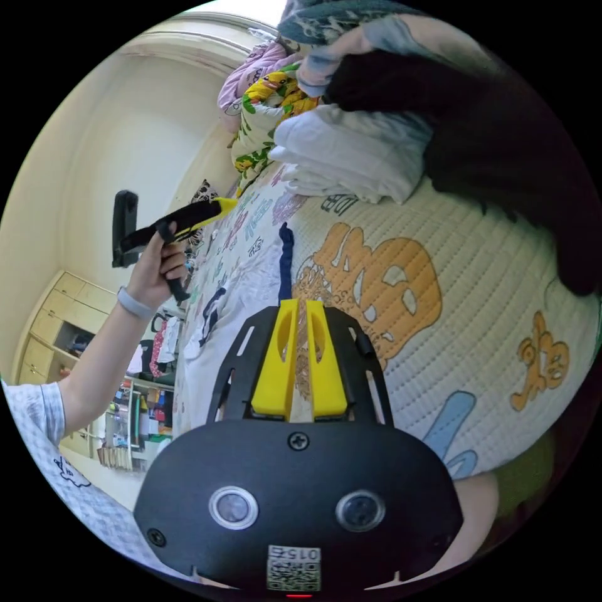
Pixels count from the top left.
farther one between the point at (432, 170) and the point at (148, 347)	the point at (148, 347)
straight-line distance the point at (162, 372) to the point at (297, 234)	1954 mm
3D dist the point at (148, 347) to the point at (432, 170)	2513 mm
